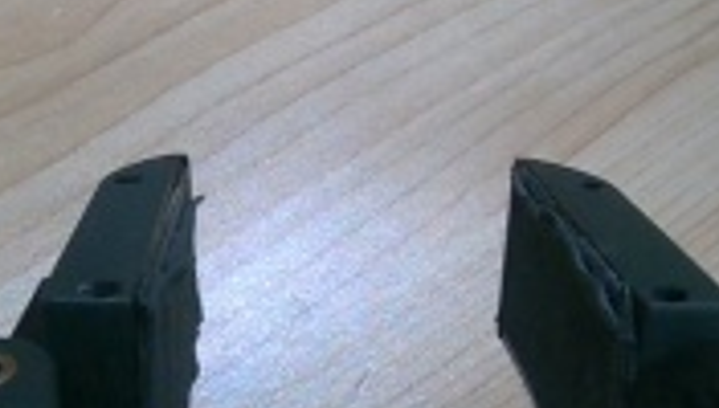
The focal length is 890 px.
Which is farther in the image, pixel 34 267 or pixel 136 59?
pixel 136 59

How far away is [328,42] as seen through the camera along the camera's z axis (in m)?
0.175

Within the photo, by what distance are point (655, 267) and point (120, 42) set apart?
0.112 m

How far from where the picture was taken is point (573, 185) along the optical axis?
10.2cm

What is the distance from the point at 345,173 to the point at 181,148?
0.096ft

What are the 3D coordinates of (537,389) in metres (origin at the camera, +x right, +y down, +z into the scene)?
(0.020, 0.021, 0.102)

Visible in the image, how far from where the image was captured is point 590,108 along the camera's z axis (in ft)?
0.602

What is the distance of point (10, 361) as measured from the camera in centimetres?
7.4

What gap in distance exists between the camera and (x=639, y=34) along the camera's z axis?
0.199m

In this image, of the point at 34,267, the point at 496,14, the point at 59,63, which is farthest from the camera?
the point at 496,14

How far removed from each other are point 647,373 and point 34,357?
5.4 cm

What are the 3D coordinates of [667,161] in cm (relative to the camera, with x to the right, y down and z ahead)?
(6.1, -0.8, 18.1)

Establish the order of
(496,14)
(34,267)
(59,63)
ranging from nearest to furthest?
(34,267) < (59,63) < (496,14)

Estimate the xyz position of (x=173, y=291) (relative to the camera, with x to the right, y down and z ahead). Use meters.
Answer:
(-0.020, 0.009, 0.092)

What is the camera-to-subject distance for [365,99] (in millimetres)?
169

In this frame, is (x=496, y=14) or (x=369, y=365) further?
(x=496, y=14)

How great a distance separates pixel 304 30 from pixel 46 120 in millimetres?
53

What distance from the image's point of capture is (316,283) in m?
0.146

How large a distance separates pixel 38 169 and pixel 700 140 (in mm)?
129

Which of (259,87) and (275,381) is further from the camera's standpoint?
(259,87)

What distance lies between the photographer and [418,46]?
0.180 meters

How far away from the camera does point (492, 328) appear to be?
150 millimetres

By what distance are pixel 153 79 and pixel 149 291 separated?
0.086 metres
